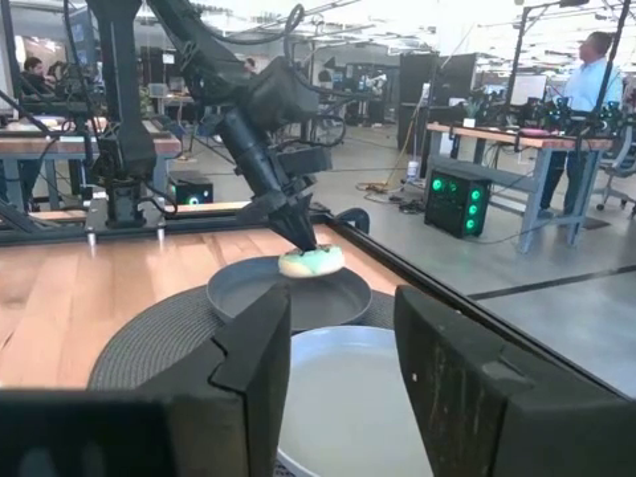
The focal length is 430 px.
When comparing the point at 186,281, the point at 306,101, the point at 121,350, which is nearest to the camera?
the point at 121,350

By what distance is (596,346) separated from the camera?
2144 mm

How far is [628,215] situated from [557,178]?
1.749 meters

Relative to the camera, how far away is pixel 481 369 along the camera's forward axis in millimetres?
67

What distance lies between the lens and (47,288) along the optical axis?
519 millimetres

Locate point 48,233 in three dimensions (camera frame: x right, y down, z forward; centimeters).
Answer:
(-42.9, -0.8, 66.3)

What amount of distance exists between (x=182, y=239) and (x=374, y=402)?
0.475 metres

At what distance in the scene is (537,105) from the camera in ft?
10.002

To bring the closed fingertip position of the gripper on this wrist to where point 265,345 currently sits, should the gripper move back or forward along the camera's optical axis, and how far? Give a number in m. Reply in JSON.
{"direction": "back", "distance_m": 0.037}

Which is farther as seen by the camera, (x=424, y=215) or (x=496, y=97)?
(x=424, y=215)

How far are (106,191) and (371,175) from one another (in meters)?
4.284

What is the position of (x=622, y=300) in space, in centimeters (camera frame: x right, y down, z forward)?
(182.9, 37.1, 265.6)

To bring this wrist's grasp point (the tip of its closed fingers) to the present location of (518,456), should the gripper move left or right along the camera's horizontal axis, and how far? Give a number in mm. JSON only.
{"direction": "right", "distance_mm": 21}

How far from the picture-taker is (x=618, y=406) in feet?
0.141

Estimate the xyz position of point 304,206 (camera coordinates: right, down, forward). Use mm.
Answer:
(-18, -42, 549)

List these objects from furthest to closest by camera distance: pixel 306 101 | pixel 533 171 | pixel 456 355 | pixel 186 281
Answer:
pixel 533 171 → pixel 186 281 → pixel 306 101 → pixel 456 355

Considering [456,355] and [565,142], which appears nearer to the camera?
[456,355]

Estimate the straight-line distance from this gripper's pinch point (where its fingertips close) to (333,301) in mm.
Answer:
417

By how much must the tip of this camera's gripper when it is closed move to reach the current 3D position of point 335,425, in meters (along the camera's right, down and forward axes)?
(0.008, 0.125, 0.220)

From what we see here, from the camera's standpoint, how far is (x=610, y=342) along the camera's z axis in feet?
7.155

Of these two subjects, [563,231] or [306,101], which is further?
[563,231]

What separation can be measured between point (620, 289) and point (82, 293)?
10.468 feet

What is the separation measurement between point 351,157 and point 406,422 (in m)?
4.744

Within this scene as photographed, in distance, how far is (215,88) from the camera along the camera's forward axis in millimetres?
510

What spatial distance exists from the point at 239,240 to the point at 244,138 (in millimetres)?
251

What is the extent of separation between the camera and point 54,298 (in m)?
0.494

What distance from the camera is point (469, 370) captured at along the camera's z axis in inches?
2.72
